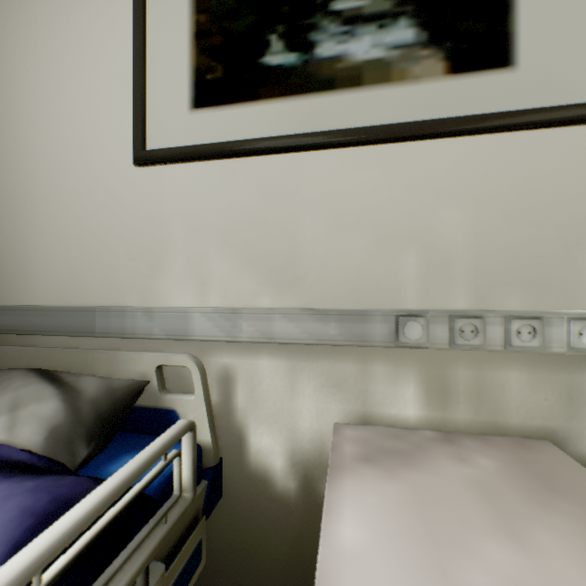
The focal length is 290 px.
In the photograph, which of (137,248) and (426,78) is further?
(137,248)

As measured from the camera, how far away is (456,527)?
0.44 m

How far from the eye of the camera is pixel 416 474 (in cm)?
57

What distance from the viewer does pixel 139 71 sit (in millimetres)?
936

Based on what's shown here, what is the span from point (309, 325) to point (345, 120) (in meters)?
0.59

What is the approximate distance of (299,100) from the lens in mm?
854

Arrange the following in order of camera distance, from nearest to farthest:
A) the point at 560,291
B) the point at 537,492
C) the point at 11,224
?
the point at 537,492, the point at 560,291, the point at 11,224

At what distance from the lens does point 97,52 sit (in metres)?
1.00

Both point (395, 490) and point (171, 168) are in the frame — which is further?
point (171, 168)

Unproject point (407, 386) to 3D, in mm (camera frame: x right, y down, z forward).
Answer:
(316, 258, 805)

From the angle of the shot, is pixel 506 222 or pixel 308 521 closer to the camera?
pixel 506 222

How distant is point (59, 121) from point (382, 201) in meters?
1.15

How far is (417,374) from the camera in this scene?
0.80 m

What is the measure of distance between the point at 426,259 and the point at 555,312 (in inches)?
12.3

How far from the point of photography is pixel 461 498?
0.50 meters

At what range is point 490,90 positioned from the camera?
0.76m

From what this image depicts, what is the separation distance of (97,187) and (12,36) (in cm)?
69

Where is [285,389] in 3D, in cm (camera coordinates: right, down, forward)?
(-2, 29, 87)

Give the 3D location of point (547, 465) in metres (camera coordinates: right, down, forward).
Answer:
(0.52, 0.35, 0.60)

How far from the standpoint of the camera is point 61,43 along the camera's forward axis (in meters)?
1.03

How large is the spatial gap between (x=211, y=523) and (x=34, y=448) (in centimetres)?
57

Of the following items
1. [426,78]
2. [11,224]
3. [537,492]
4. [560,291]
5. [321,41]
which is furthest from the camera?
[11,224]

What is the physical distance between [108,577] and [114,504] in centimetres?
10
